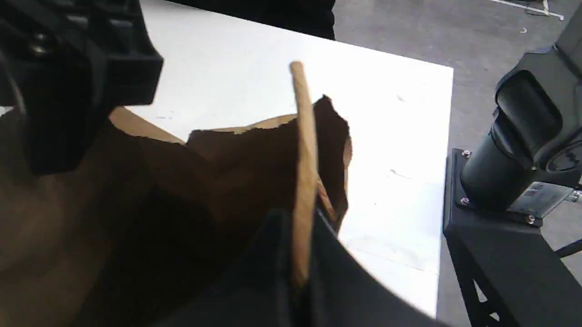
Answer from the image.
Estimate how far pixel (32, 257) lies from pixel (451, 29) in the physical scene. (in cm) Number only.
204.6
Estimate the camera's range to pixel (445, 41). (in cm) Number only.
189.7
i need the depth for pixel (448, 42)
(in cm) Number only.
189.3
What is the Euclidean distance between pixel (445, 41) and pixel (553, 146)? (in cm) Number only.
169.6
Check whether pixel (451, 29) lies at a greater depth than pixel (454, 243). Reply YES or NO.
YES.
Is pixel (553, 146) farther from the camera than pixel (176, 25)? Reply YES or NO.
NO.
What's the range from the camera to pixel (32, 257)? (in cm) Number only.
23.5
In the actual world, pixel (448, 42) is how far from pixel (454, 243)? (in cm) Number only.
164.2
